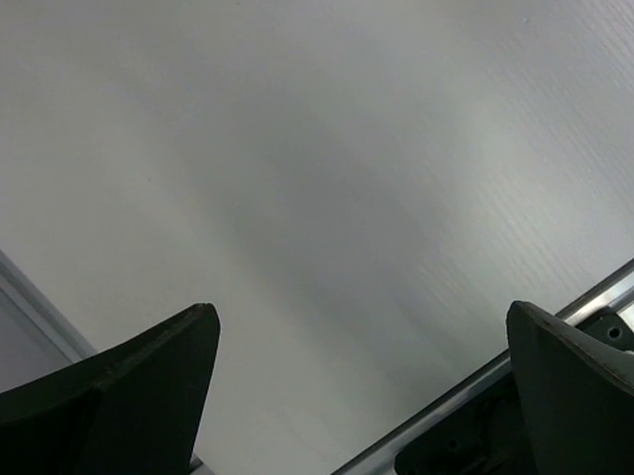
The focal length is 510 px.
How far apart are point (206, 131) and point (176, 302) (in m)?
0.131

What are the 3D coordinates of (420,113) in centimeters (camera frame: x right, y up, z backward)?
(6.9, 8.2, -33.6)

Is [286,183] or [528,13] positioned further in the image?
[286,183]

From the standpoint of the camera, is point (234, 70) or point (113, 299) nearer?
point (234, 70)

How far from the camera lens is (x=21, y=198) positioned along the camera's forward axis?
407 mm

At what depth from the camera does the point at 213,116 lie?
1.195ft

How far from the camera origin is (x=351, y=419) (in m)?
0.390

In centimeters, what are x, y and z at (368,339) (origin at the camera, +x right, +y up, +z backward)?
(3.8, -7.5, -37.4)

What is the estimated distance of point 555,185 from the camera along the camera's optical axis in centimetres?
32.7

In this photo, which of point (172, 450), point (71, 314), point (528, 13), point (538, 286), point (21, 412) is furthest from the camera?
point (71, 314)

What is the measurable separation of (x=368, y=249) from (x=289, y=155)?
85mm

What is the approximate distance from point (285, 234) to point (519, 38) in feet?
0.660

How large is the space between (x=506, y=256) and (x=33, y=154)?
1.157 ft

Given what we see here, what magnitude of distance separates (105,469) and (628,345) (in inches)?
13.70

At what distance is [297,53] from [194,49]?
0.234ft

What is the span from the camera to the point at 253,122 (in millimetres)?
360

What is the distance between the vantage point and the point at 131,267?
0.400 m

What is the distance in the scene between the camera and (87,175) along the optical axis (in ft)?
1.287

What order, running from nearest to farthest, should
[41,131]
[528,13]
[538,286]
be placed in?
[528,13], [538,286], [41,131]

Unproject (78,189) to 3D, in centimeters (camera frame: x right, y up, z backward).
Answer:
(-17.7, 3.6, -39.6)

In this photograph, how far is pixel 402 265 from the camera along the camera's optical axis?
35.8cm

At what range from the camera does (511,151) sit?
1.078 ft
